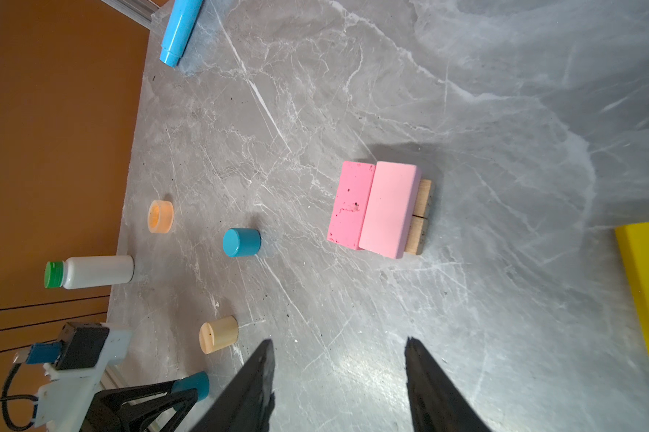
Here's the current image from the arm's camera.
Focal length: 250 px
In the wrist cam view, is the pale pink bar seen at (395, 181) up or down from where the gripper points, and by how much?
a: up by 1.2in
b: down by 1.2in
a
How far should the hand move laterally to line up with the tan cylinder seen at (218, 331)?
a: right by 5.2in
b: left by 5.2in
b
Give the lateral move that would center the gripper on the pale pink bar seen at (395, 181).
a: left by 1.6in
b: right by 1.6in
b
Would the tan cylinder seen at (218, 331) remain out ahead of the end effector after it moves 8in forward?
a: No
b: Yes
a
